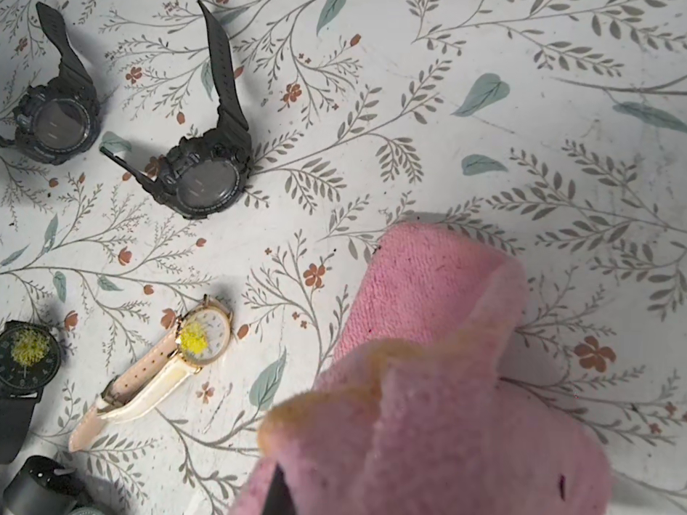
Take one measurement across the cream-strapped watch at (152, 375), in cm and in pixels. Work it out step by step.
Physical span: about 11.4 cm
Opposite edges: (70, 442), (229, 314)
Span in pixels = sqrt((229 - 70)^2 + (442 - 314)^2) = 204 px
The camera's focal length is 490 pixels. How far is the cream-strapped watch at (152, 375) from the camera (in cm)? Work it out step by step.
Depth = focal length * physical span / span in pixels = 490 * 11.4 / 204 = 27.4 cm
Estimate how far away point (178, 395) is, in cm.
28.3
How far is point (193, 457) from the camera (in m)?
0.269
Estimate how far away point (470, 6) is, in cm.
29.4
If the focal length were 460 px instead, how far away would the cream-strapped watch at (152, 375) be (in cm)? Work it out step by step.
Depth = focal length * physical span / span in pixels = 460 * 11.4 / 204 = 25.7 cm
